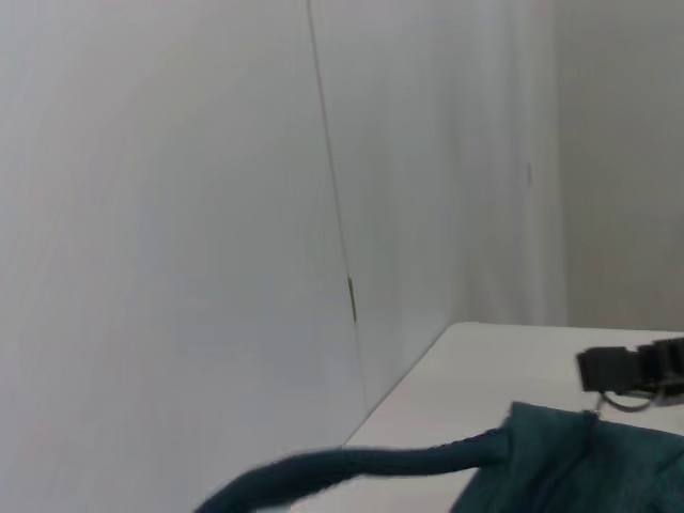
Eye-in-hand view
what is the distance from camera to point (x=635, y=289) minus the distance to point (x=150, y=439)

Close to 1192 mm.

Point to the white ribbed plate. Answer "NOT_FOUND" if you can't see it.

NOT_FOUND

